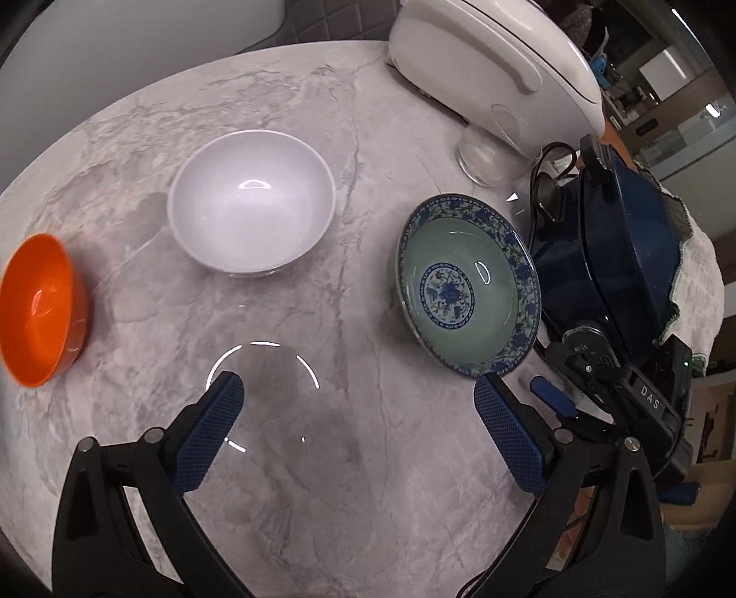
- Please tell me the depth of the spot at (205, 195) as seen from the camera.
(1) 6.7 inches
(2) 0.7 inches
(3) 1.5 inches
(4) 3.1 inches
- 1
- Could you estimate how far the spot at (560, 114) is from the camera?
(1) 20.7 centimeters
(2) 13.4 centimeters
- 1
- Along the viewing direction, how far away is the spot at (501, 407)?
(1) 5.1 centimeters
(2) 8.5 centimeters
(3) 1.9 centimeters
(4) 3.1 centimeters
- 2
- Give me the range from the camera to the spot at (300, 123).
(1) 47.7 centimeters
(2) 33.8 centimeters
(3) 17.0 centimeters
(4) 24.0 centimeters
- 4
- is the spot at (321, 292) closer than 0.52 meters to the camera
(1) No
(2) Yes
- 2
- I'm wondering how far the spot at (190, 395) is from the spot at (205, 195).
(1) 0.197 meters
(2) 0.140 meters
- 2
